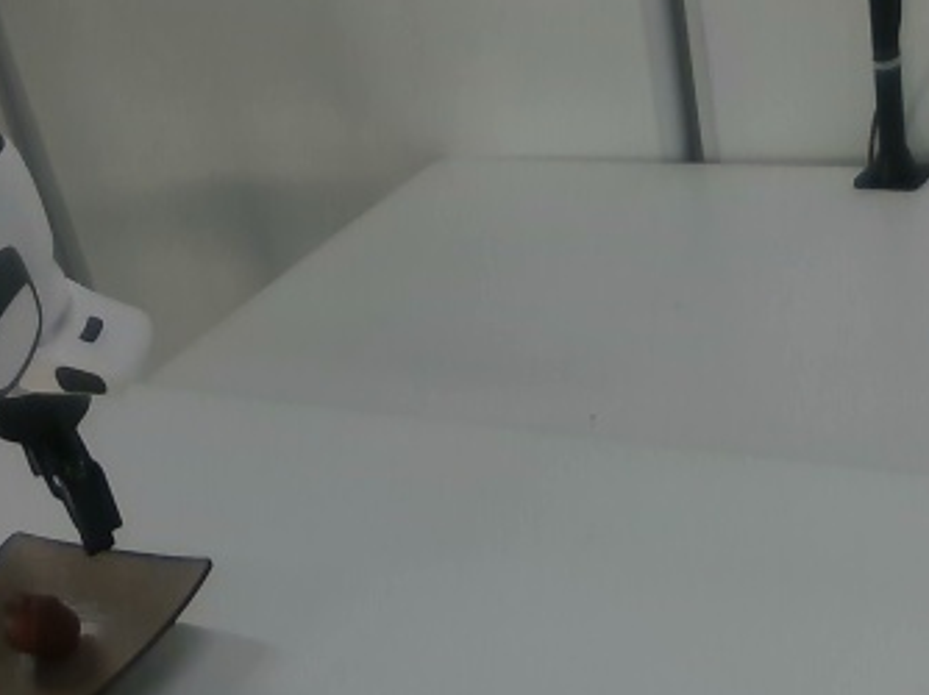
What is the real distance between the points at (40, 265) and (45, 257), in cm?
0.8
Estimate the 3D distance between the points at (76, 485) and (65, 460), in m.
0.025
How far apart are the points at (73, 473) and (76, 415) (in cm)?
4.1
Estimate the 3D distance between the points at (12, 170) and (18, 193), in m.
0.014
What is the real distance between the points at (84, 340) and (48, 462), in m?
0.123
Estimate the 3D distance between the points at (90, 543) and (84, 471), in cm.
8.9
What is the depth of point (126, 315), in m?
1.120
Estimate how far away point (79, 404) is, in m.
1.161
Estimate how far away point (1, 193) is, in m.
0.997
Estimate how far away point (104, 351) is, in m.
1.098
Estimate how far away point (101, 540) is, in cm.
122.8
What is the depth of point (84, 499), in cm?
117.3
